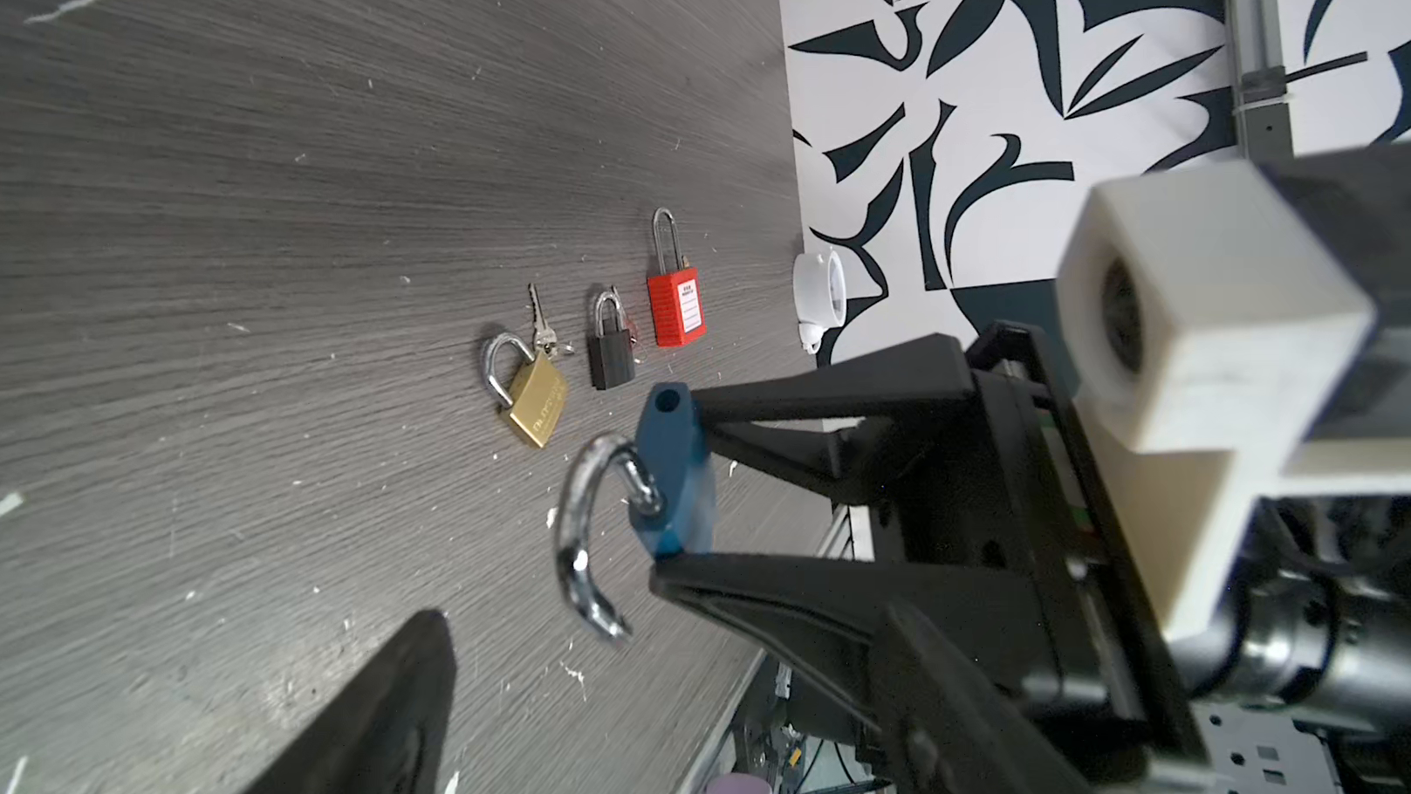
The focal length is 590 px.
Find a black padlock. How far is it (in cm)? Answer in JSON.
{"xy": [611, 342], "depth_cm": 33.1}
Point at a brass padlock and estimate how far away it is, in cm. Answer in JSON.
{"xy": [535, 396], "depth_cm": 27.5}
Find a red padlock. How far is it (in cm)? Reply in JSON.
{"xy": [674, 287], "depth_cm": 38.5}
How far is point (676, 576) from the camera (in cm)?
13.4
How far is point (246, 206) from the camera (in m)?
0.182
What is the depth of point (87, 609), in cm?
14.4
